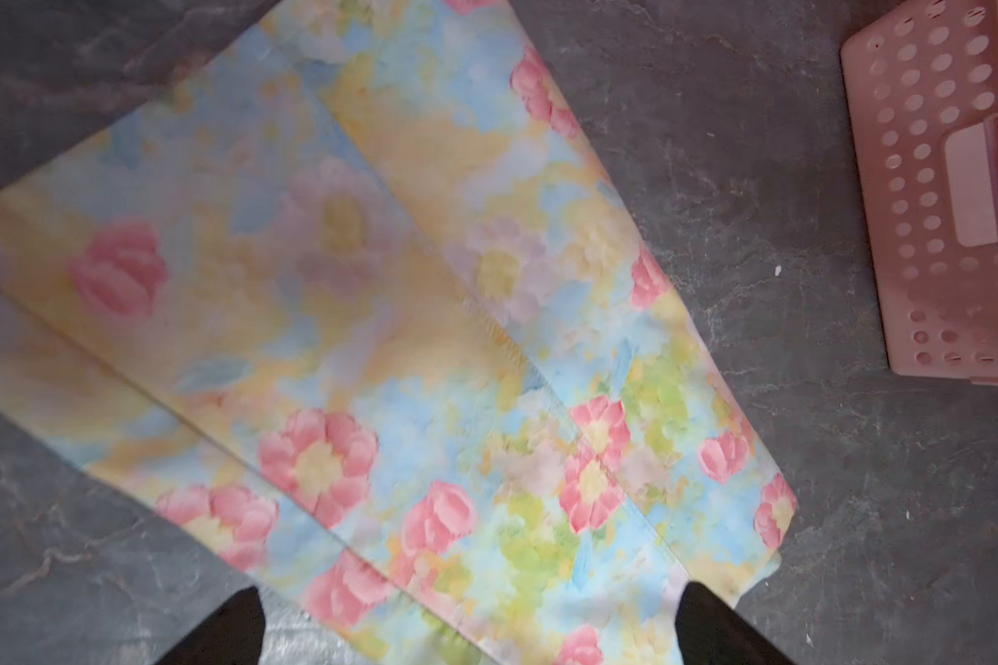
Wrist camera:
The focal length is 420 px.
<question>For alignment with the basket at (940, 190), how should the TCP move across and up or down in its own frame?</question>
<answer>0.309m right; 0.061m up</answer>
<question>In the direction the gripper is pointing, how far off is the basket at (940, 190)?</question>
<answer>0.233m</answer>
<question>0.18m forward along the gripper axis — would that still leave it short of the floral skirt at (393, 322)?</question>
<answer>No</answer>
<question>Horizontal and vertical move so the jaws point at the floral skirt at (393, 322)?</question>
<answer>0.035m left; 0.019m up</answer>
